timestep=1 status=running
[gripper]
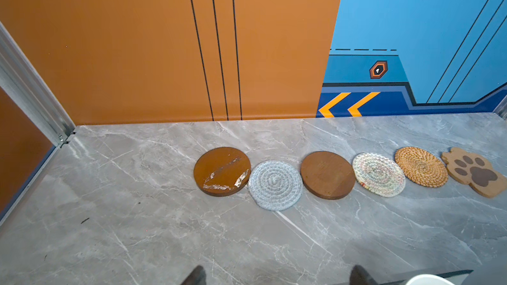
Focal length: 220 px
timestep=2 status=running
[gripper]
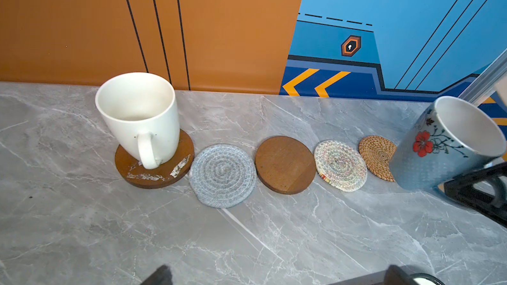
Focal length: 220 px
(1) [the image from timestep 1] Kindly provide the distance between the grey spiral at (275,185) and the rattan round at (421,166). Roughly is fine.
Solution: ~32cm
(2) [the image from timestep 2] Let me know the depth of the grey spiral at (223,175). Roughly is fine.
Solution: ~34cm
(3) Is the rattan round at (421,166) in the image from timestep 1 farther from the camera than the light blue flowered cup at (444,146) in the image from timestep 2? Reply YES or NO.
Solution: YES
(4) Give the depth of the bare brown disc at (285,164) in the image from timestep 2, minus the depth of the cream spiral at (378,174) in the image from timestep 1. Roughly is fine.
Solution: -7cm
